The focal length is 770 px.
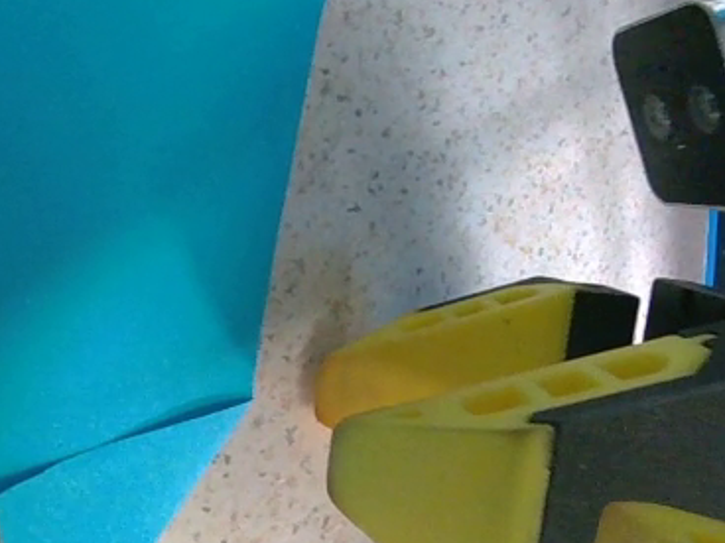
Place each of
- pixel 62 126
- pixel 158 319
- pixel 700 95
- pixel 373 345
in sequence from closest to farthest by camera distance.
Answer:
pixel 62 126
pixel 158 319
pixel 700 95
pixel 373 345

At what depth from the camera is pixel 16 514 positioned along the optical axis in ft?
0.372

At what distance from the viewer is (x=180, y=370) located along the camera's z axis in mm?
140

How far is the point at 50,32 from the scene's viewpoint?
106 mm

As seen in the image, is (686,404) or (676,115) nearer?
(686,404)

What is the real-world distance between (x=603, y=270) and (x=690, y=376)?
24.3 centimetres

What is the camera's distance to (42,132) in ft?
0.351

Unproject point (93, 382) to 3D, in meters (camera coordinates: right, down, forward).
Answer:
(-0.044, 0.018, 0.122)

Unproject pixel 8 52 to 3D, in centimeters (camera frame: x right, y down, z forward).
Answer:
(-4.9, -3.0, 10.1)

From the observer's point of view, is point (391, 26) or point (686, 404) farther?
point (391, 26)

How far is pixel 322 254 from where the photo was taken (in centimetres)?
17.7

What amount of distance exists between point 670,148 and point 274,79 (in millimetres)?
87

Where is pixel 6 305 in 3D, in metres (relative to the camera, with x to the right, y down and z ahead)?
(-0.051, 0.005, 0.106)

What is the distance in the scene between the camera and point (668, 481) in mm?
115

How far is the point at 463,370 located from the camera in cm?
17.9

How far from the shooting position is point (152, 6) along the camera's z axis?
4.77 inches

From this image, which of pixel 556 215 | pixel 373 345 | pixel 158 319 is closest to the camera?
pixel 158 319

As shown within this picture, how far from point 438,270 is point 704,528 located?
0.467ft

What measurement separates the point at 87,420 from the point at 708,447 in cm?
9.5

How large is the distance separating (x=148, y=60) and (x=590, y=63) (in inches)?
8.99

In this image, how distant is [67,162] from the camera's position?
0.367 ft

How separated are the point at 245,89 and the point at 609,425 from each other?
0.283 ft

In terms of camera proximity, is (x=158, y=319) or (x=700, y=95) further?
(x=700, y=95)
